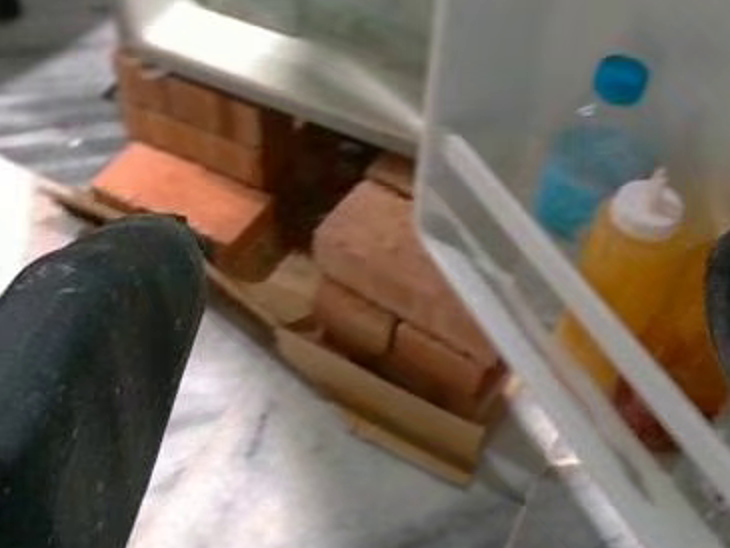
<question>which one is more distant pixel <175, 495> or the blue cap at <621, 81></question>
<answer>pixel <175, 495></answer>
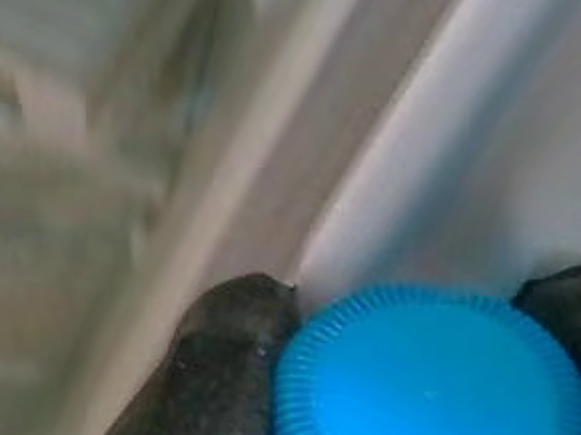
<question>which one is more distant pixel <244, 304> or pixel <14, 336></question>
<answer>pixel <14, 336></answer>
